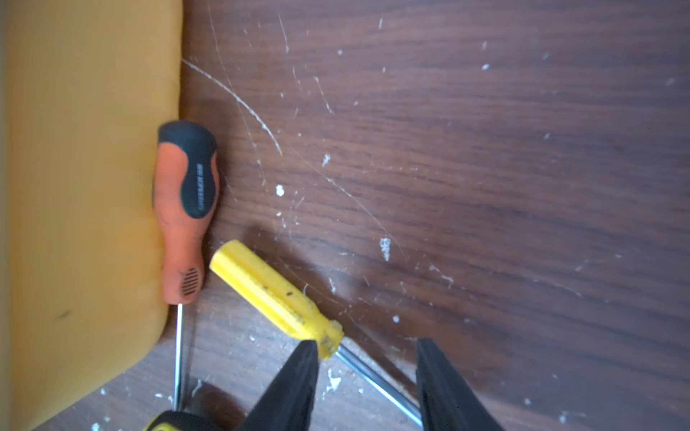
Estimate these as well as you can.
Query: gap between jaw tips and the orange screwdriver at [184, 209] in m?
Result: 0.096m.
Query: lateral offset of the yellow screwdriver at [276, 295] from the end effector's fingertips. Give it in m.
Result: 0.036m to the left.
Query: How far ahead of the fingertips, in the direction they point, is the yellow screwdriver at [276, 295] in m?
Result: 0.018m.
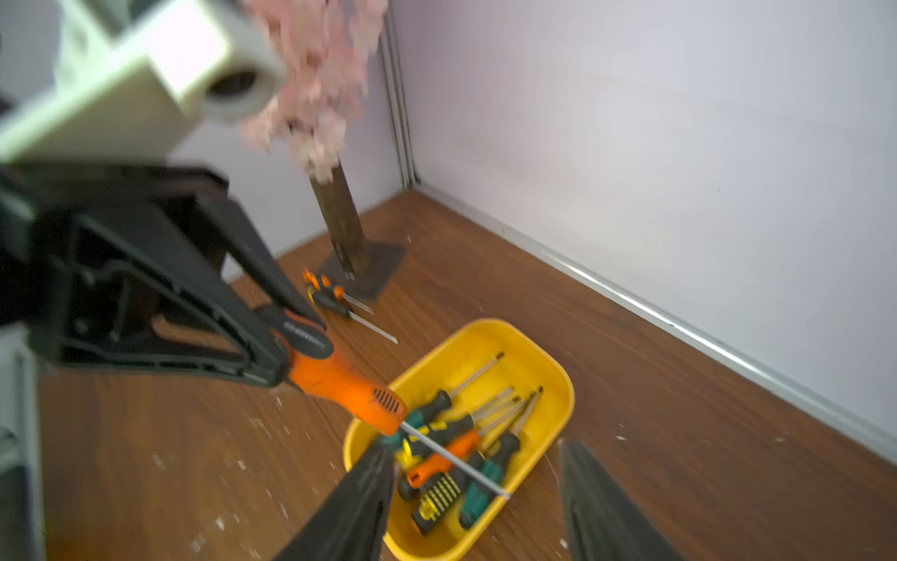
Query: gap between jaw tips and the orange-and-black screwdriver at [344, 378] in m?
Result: 0.079m.
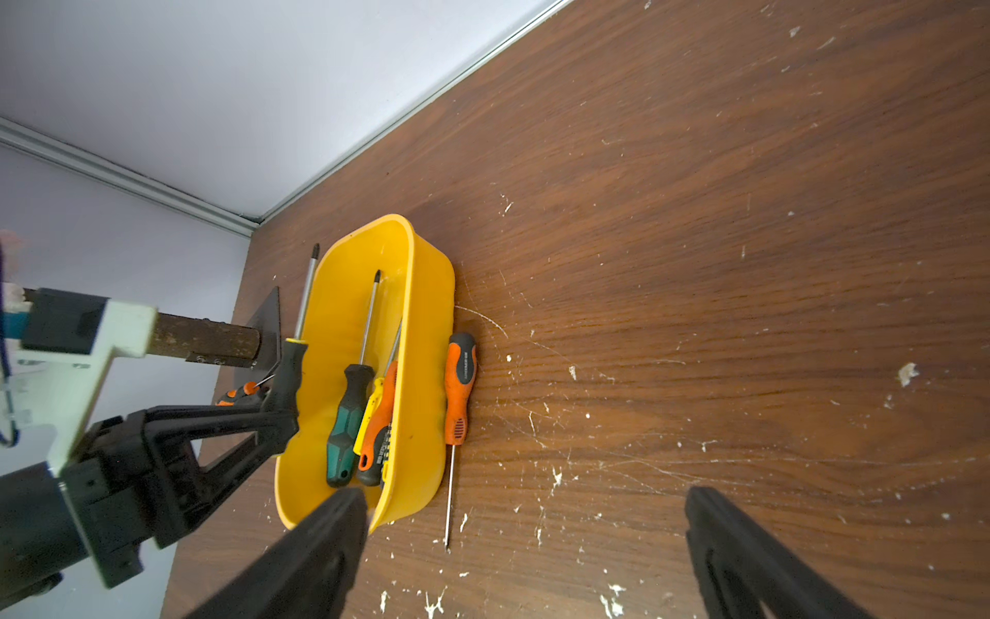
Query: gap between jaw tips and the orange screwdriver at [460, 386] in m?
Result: 0.193m.
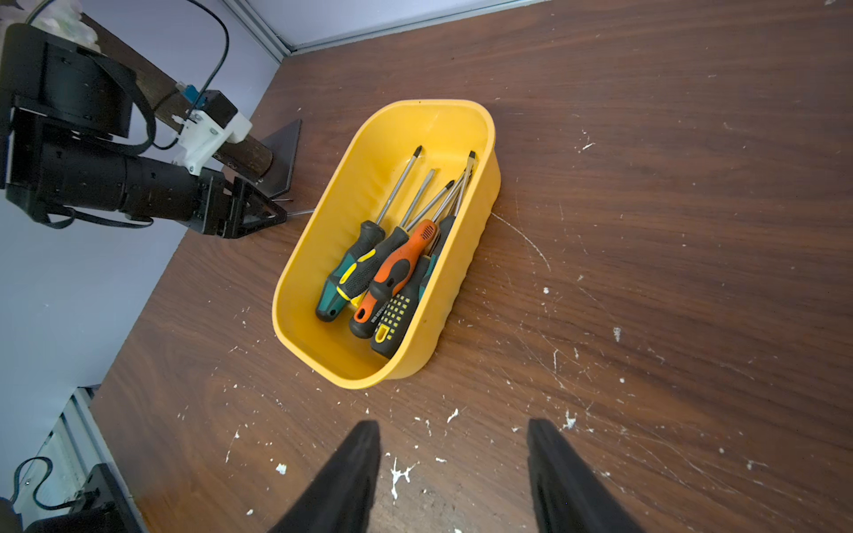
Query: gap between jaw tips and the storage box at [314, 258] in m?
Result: 0.258m.
